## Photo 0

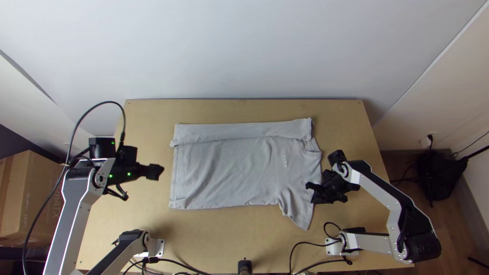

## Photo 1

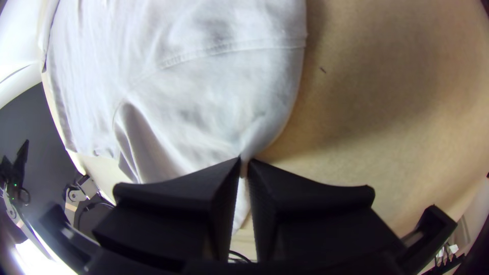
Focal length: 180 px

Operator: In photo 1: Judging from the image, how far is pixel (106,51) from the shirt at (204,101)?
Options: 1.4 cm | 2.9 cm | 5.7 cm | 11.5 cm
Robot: 11.5 cm
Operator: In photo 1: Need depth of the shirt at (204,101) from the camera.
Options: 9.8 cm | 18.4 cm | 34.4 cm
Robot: 9.8 cm
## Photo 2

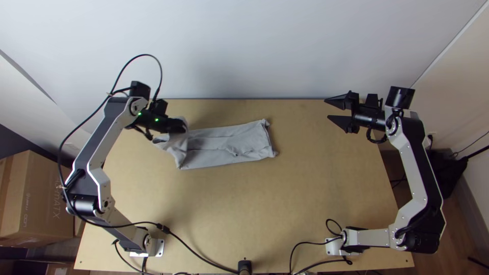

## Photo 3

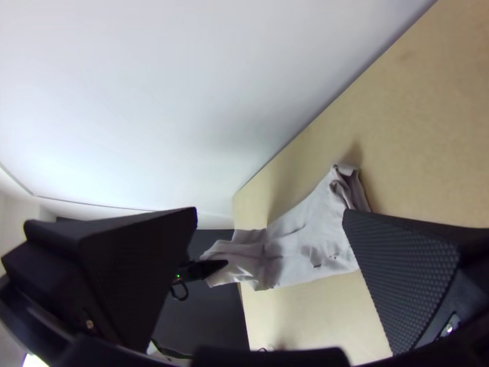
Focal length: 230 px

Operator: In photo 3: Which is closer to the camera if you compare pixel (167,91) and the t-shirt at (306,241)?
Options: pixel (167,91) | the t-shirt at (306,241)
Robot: pixel (167,91)
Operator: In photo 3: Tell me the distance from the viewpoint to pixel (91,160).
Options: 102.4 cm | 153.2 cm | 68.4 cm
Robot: 68.4 cm
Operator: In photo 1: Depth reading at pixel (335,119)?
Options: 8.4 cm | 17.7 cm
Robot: 8.4 cm
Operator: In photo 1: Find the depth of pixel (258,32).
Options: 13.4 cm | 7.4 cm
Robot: 7.4 cm
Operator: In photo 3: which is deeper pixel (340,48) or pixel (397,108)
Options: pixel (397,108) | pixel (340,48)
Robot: pixel (340,48)
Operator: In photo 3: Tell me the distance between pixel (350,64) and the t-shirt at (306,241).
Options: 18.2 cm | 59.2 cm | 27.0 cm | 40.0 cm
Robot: 40.0 cm
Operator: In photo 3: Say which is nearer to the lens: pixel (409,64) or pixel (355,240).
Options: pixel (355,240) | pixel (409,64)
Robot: pixel (355,240)
